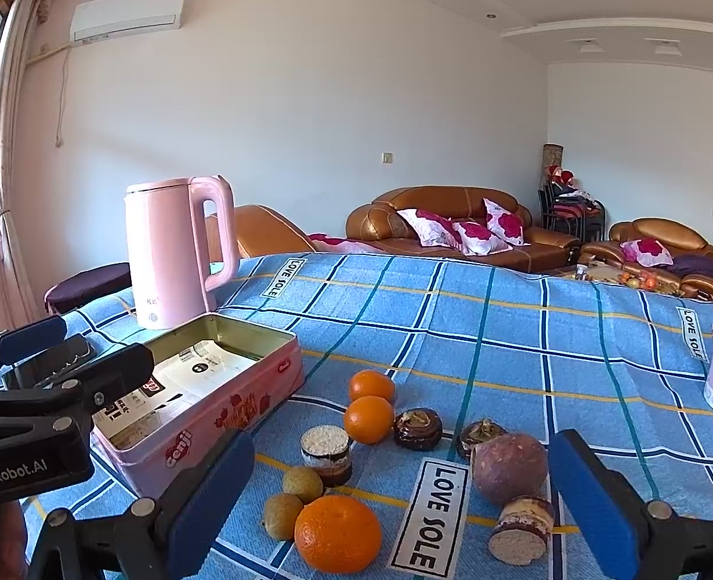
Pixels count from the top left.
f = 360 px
Input: Determine whether the big orange at x=337, y=534 or the desk at x=511, y=346 is closer to the camera. Return JSON.
Output: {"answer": "big orange"}
Input: How far off is the desk at x=511, y=346 from the big orange at x=337, y=534? Report lengths in centimetres. A rough figure will do. Return JSON.
Output: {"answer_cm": 30}
Input: Which object lies further away from the lens, pixel x=629, y=365 or pixel x=322, y=42? Return JSON.
Output: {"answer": "pixel x=322, y=42"}
